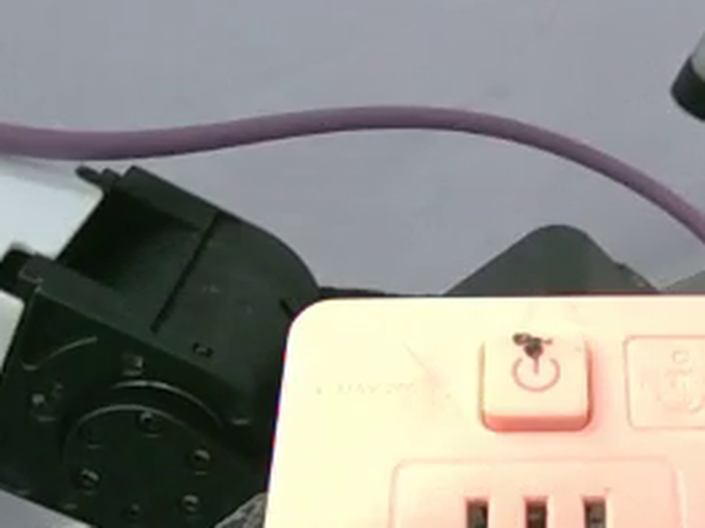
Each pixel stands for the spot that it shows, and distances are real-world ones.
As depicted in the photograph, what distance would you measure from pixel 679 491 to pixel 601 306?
0.077 ft

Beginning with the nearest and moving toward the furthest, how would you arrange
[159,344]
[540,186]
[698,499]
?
1. [698,499]
2. [159,344]
3. [540,186]

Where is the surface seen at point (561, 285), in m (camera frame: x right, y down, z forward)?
(0.047, 0.005, 0.254)

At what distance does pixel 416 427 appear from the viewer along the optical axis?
0.125 metres

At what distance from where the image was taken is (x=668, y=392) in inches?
4.82

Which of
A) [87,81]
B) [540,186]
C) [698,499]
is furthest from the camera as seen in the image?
[540,186]

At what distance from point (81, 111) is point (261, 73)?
0.107 meters

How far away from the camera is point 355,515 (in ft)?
0.398

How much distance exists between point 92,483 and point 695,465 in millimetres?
183

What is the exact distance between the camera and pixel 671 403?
0.122 m

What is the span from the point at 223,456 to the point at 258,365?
22mm

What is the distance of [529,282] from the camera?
0.862 ft

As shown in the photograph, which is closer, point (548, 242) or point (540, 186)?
point (548, 242)

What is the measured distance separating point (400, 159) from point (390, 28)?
87 mm

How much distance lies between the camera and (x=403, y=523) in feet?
0.394

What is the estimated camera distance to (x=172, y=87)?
2.364 feet

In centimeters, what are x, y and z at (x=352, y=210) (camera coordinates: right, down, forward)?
(0.4, -3.4, 79.3)

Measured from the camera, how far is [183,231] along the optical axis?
0.980 ft

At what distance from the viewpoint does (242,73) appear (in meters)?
0.734

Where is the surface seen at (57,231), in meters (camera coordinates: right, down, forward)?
(-0.064, -0.006, 0.277)

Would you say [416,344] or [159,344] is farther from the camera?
[159,344]

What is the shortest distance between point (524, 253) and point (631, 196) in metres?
0.628
